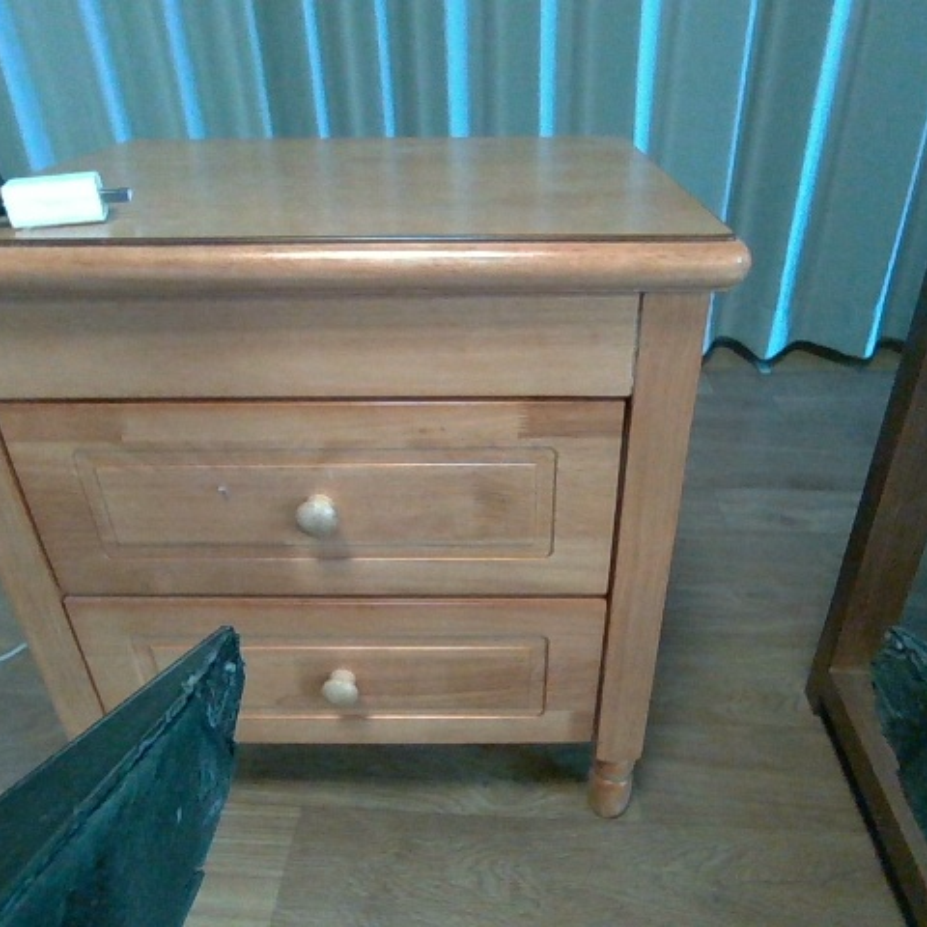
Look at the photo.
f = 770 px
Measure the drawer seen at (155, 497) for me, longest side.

The estimate for the length of the drawer seen at (155, 497) is 14.6 inches.

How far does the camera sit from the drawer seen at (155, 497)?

Relative to the camera, the drawer seen at (155, 497) sits at a depth of 18.9 inches.

